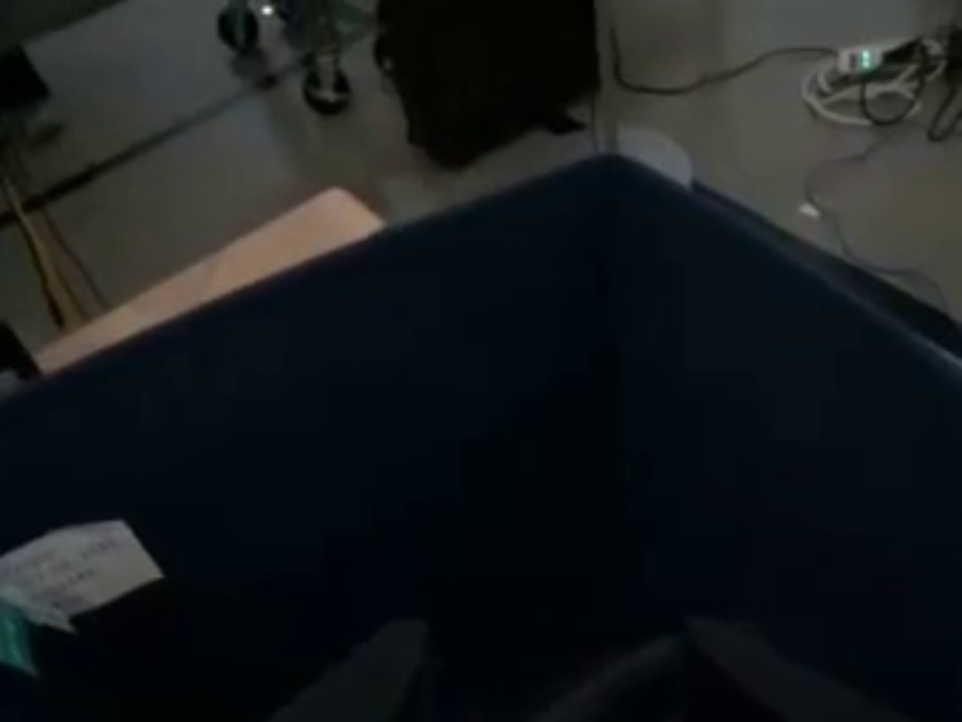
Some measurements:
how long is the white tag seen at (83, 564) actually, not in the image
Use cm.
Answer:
around 4.6 cm
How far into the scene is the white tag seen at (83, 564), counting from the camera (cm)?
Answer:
around 30.7 cm
